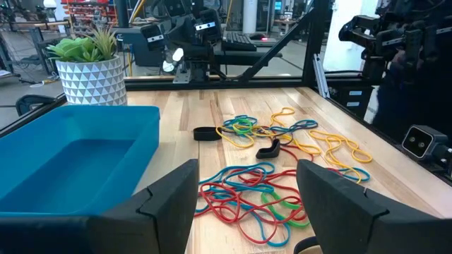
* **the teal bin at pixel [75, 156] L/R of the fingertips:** left
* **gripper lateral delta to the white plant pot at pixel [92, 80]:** 266mm to the left
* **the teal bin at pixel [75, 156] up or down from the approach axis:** down
